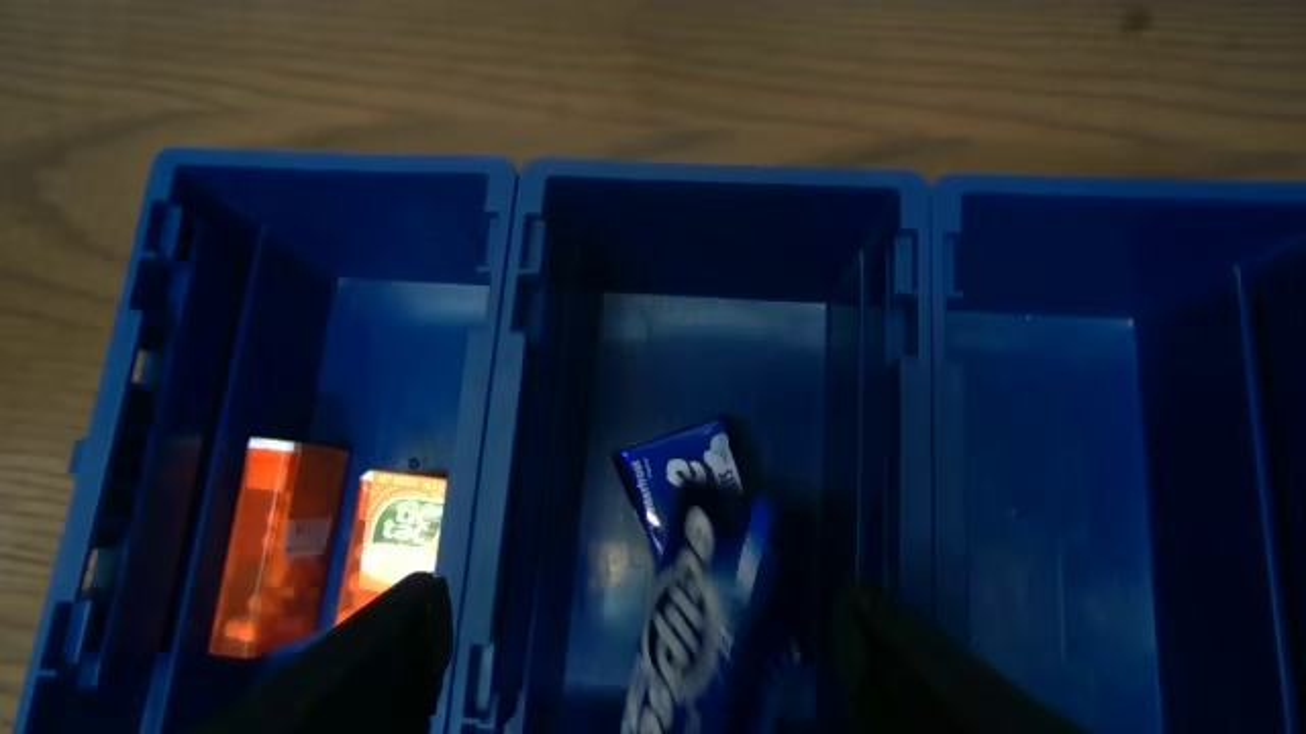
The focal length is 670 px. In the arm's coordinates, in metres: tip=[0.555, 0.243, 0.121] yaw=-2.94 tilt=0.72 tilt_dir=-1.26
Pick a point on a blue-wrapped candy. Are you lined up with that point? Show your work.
Blue-wrapped candy: at (684, 541)
Where the gripper would land if lowered straight down: (678, 553)
Error right in the picture: about 0.001 m
Error up in the picture: about 0.003 m
Picture right, in the arm's axes = (cos(yaw), sin(yaw)) = (cos(-2.94), sin(-2.94)) = (-0.980, -0.200)
Picture up, in the arm's axes = (-sin(yaw), cos(yaw)) = (0.200, -0.980)
Move = error right * picture right + error up * picture up = 0.001 * (-0.980, -0.200) + 0.003 * (0.200, -0.980) = (0.000, -0.003) m
Target = tip + move = (0.555, 0.243) + (0.000, -0.003) = (0.555, 0.240) m
Distance to move = sqrt(0.000^2 + (-0.003)^2) = 0.003 m
Lined up (within 0.02 m)? 0.003 < 0.02, so yes
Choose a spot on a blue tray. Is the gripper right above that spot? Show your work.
Blue tray: at (327, 168)
Where the gripper would land if lowered straight down: (678, 553)
Error right in the picture: about -0.093 m
Error up in the picture: about 0.096 m
Picture right, in the arm's axes = (cos(yaw), sin(yaw)) = (cos(-2.94), sin(-2.94)) = (-0.980, -0.200)
Picture up, in the arm's axes = (-sin(yaw), cos(yaw)) = (0.200, -0.980)
Move = error right * picture right + error up * picture up = -0.093 * (-0.980, -0.200) + 0.096 * (0.200, -0.980) = (0.110, -0.075) m
Target = tip + move = (0.555, 0.243) + (0.110, -0.075) = (0.665, 0.168) m
Distance to move = sqrt(0.110^2 + (-0.075)^2) = 0.133 m
Lined up (within 0.02 m)? 0.133 >= 0.02, so no
